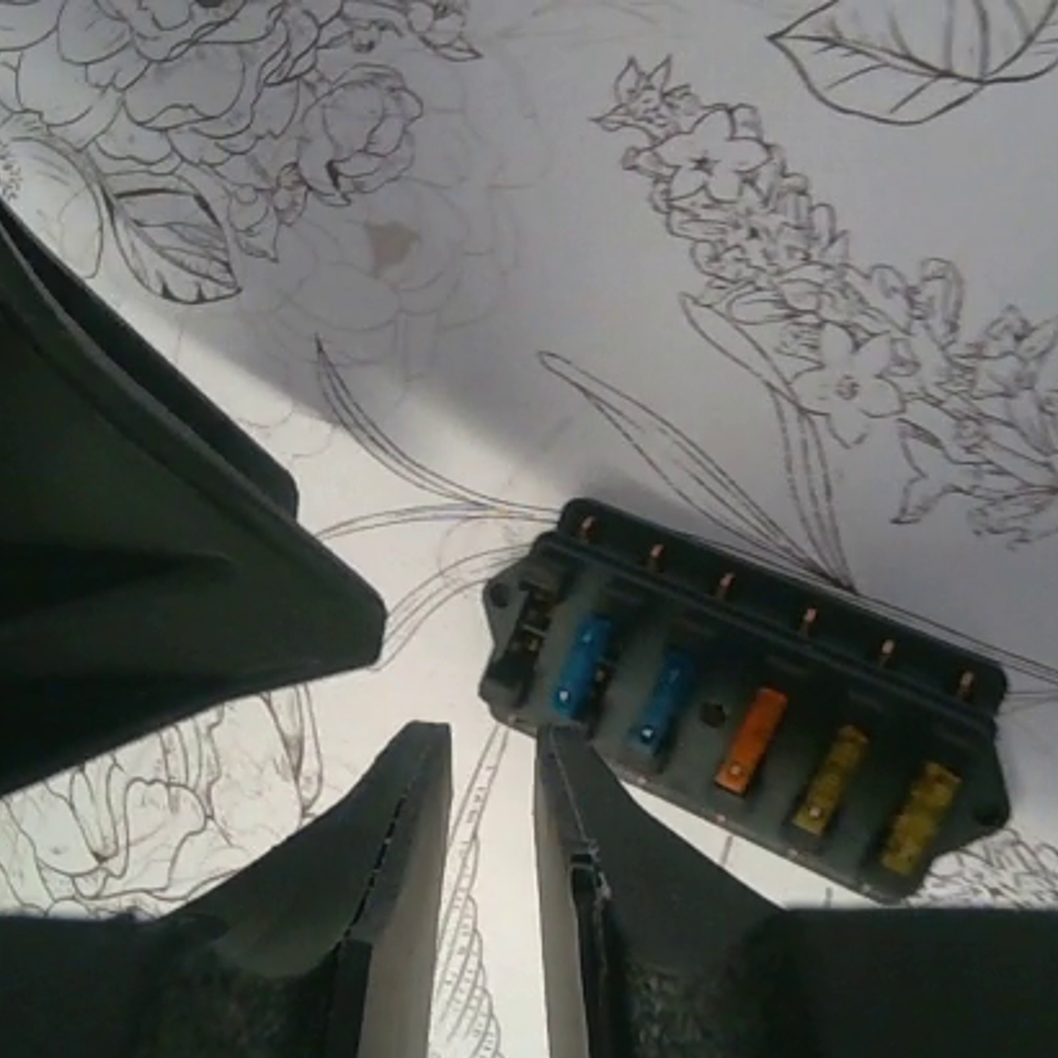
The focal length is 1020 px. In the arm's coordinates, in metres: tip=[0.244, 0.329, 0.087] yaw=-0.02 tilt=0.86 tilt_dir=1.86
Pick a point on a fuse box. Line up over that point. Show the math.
Fuse box: pixel (741, 690)
Where the gripper would land: (565, 701)
Gap right in the image ≈ 0.034 m
Gap up in the image ≈ 0.004 m
Image right, in the arm's axes = (cos(yaw), sin(yaw)) = (cos(-0.02), sin(-0.02)) = (1.000, -0.020)
Image up, in the arm's axes = (-sin(yaw), cos(yaw)) = (0.020, 1.000)
Move = gap right * image right + gap up * image up = 0.034 * (1.000, -0.020) + 0.004 * (0.020, 1.000) = (0.034, 0.003) m
Goal = tip + move = (0.244, 0.329) + (0.034, 0.003) = (0.278, 0.332) m
Length of the move = sqrt(0.034^2 + 0.003^2) = 0.034 m
Lined up to begin with (within 0.02 m)? 0.034 >= 0.02, so no
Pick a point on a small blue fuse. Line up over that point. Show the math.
Small blue fuse: pixel (667, 698)
Where the gripper would land: (565, 701)
Gap right in the image ≈ 0.020 m
Gap up in the image ≈ 0.002 m
Image right, in the arm's axes = (cos(yaw), sin(yaw)) = (cos(-0.02), sin(-0.02)) = (1.000, -0.020)
Image up, in the arm's axes = (-sin(yaw), cos(yaw)) = (0.020, 1.000)
Move = gap right * image right + gap up * image up = 0.020 * (1.000, -0.020) + 0.002 * (0.020, 1.000) = (0.020, 0.002) m
Goal = tip + move = (0.244, 0.329) + (0.020, 0.002) = (0.264, 0.331) m
Length of the move = sqrt(0.020^2 + 0.002^2) = 0.02010 m
Lined up to begin with (within 0.02 m)? 0.02010 >= 0.02, so no
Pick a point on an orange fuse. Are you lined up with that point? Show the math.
Orange fuse: pixel (747, 749)
Where the gripper would land: (565, 701)
Gap right in the image ≈ 0.035 m
Gap up in the image ≈ -0.006 m
Image right, in the arm's axes = (cos(yaw), sin(yaw)) = (cos(-0.02), sin(-0.02)) = (1.000, -0.020)
Image up, in the arm's axes = (-sin(yaw), cos(yaw)) = (0.020, 1.000)
Move = gap right * image right + gap up * image up = 0.035 * (1.000, -0.020) + (-0.006) * (0.020, 1.000) = (0.035, -0.007) m
Goal = tip + move = (0.244, 0.329) + (0.035, -0.007) = (0.279, 0.322) m
Length of the move = sqrt(0.035^2 + (-0.007)^2) = 0.036 m
Lined up (within 0.02 m)? 0.036 >= 0.02, so no
